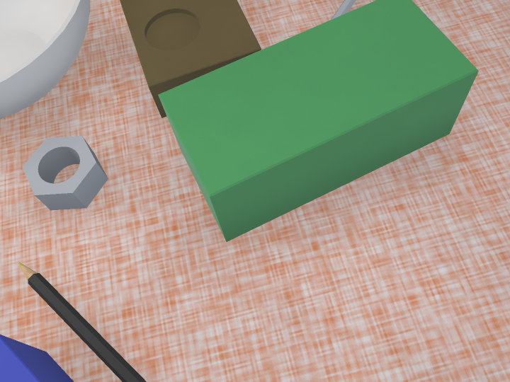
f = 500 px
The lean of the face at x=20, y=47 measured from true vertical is 90 degrees.
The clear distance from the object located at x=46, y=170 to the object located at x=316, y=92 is 48 millimeters.
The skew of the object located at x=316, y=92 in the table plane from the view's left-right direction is 26 degrees.
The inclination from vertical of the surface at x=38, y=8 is 52 degrees.
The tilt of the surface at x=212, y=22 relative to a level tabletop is 0 degrees.
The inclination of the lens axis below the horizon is 62 degrees.
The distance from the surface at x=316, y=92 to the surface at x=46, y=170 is 167 millimeters.
